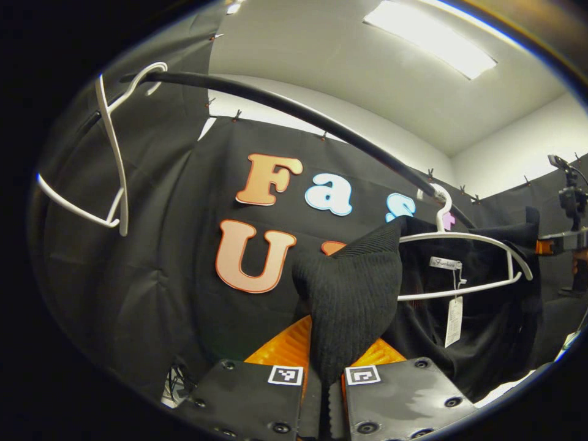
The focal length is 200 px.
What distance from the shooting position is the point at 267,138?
3.437 ft

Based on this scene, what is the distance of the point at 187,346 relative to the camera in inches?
25.37

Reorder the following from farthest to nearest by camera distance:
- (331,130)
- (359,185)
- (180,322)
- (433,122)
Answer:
(433,122) → (359,185) → (180,322) → (331,130)

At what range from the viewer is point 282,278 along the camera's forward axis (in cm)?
77.7

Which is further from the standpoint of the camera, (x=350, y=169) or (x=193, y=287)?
(x=350, y=169)

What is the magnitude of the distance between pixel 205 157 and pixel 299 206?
0.610 m

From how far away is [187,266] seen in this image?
30.56 inches

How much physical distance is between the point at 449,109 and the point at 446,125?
0.986 ft

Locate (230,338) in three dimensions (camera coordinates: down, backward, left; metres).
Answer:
(0.577, -0.685, 0.305)

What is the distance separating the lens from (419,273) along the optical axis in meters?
0.217

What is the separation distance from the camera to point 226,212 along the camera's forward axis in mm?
855

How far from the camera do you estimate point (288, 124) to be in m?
1.166

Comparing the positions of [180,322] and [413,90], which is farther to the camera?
[413,90]

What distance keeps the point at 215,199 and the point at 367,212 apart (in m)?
0.746

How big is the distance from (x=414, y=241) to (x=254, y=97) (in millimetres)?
284

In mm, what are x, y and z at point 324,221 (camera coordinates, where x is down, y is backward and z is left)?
(5, -879, -140)

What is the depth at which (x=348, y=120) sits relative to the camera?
1.608 meters

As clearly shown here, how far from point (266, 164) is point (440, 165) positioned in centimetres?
211.7

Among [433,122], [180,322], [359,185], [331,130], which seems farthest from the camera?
[433,122]

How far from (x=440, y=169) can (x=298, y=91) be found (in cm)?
188.1

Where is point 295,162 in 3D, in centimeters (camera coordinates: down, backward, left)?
(-34.4, -99.1, -0.1)

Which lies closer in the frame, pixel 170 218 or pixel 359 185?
pixel 170 218

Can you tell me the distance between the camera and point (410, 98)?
1.471 metres
